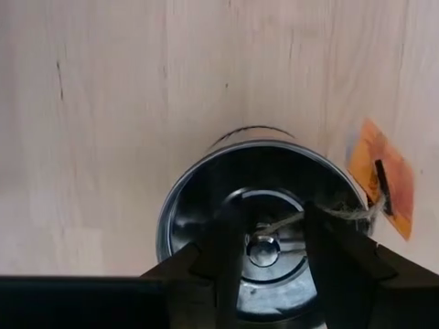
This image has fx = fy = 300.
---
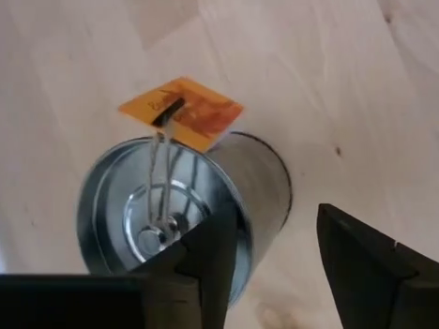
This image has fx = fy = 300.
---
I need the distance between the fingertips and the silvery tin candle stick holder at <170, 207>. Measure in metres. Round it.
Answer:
~0.04 metres
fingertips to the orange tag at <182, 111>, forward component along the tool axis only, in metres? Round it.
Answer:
~0.02 metres
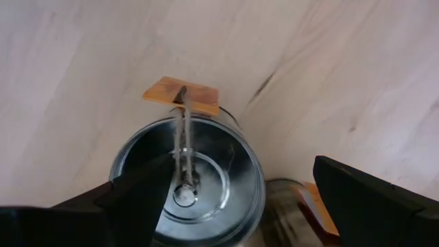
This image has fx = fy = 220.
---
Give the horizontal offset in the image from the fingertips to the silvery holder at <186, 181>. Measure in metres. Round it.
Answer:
left 0.03 metres
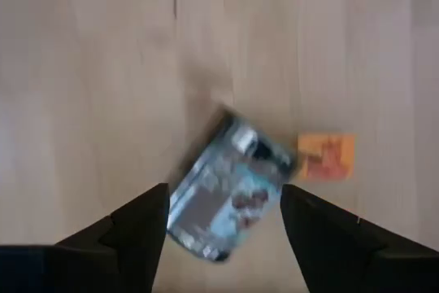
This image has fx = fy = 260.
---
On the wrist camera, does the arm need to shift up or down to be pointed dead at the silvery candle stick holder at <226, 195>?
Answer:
down
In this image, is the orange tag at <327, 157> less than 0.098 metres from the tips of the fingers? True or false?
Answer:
false
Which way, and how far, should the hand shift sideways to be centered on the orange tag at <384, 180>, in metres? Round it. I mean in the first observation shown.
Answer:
right 0.07 metres
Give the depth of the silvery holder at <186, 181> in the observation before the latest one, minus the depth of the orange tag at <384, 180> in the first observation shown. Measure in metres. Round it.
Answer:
-0.07 metres
